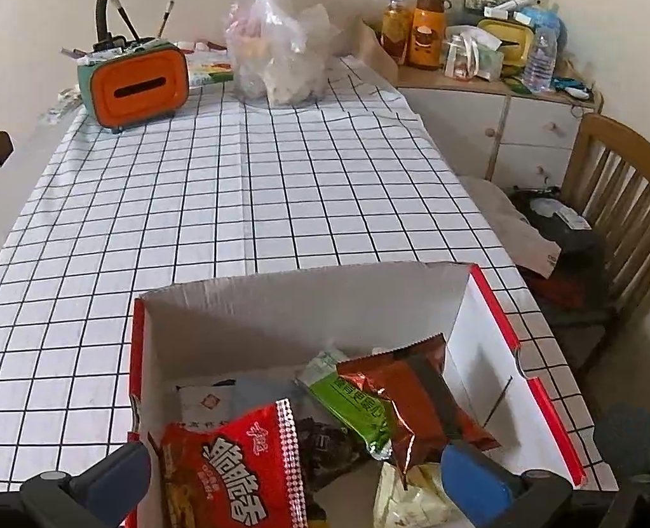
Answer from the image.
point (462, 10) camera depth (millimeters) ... 1146
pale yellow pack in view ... Yes
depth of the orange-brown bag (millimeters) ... 295
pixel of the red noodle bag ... (237, 481)
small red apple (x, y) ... Can't see any small red apple
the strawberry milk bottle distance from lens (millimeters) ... Can't see any strawberry milk bottle
